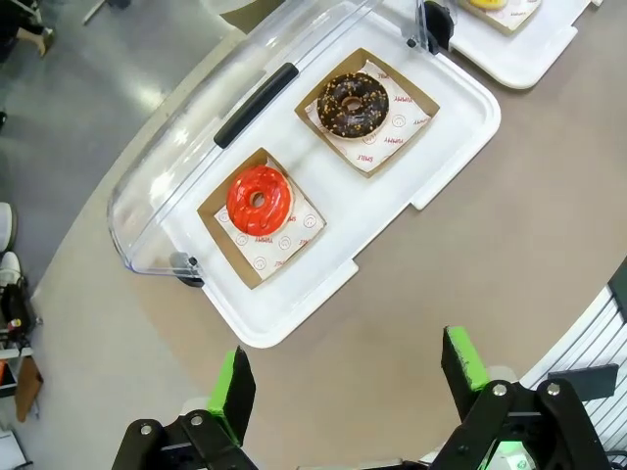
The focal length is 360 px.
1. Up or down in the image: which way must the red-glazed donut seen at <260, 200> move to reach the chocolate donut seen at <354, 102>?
up
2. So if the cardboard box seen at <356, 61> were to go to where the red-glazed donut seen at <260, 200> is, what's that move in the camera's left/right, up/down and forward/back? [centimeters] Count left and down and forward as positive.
+12.9, +19.3, +1.9
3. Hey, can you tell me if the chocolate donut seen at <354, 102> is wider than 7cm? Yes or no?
Yes.
